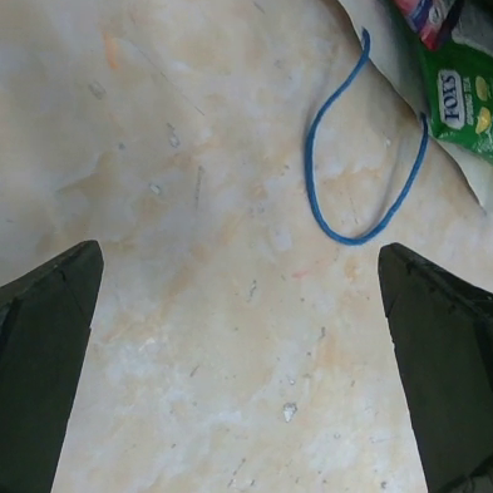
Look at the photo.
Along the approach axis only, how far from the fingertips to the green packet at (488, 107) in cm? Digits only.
16.6

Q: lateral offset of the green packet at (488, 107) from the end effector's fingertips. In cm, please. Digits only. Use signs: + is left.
-16.0

